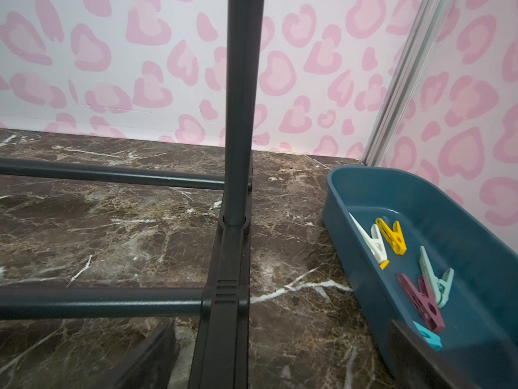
Q1. what's the forward distance to the black clothes rack at (228, 303) from the fingertips along the tool axis
A rough figure will do.
A1. 5 cm

Q2. what's the forward distance to the clothespins at (422, 303) from the fingertips along the tool axis
A rough figure will do.
A2. 9 cm

Q3. what's the forward distance to the blue tray at (511, 303) from the fingertips along the tool axis
A rough figure will do.
A3. 8 cm

Q4. What lateral offset separates the blue tray at (511, 303) from the gripper's fingertips? A rough figure will do.
A4. 22 cm right

Q5. If the gripper were to line up with the clothespins at (422, 303), would it shift left or right?
A5. right

Q6. lateral offset of the black clothes rack at (228, 303) from the gripper fingers? A rough figure will do.
A6. 4 cm left

